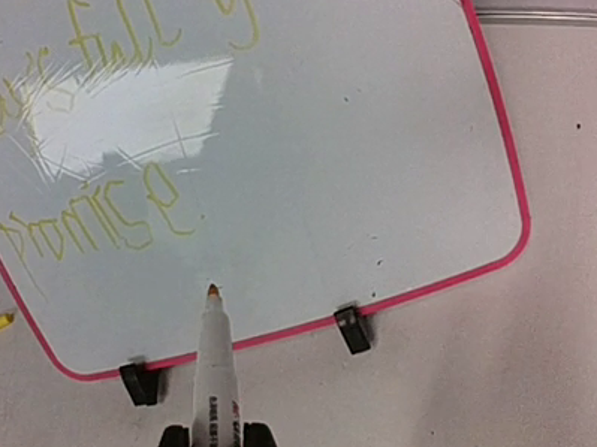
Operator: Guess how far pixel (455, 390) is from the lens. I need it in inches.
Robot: 11.9 in
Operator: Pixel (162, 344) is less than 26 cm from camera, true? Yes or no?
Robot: no
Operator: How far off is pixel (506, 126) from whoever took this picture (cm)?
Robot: 27.8 cm
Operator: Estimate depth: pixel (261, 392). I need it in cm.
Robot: 34.0 cm
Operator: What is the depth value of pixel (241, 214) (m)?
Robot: 0.302 m
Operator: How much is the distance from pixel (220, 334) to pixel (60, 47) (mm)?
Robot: 217 mm
